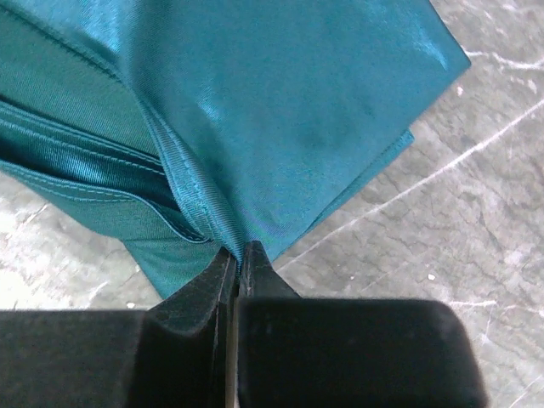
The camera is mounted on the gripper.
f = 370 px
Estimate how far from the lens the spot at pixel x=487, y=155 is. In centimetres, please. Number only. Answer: 22.0
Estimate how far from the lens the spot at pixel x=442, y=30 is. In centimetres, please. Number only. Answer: 20.6
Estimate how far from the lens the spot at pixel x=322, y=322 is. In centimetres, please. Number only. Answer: 3.3
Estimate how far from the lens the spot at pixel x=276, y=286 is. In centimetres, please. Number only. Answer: 9.4
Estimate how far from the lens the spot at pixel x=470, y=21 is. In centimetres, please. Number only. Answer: 22.0
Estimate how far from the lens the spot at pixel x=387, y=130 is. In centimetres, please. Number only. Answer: 19.6
